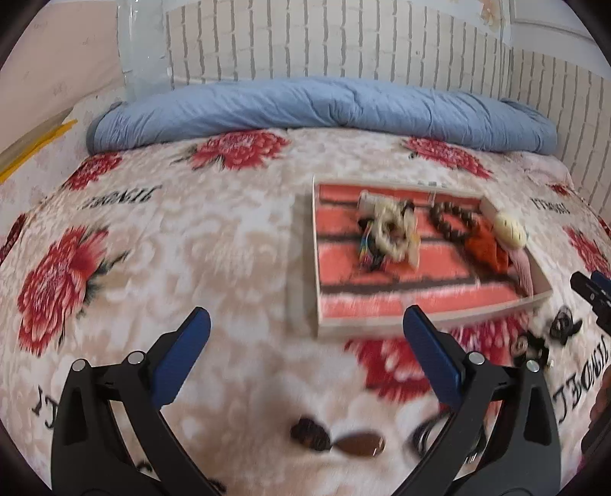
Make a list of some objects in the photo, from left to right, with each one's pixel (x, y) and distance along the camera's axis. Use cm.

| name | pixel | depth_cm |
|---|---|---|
| cream scrunchie | [408, 247] | 23.8 |
| brown beaded bracelet | [437, 212] | 32.1 |
| red brick-patterned box | [452, 289] | 23.2 |
| orange fabric scrunchie | [482, 243] | 23.6 |

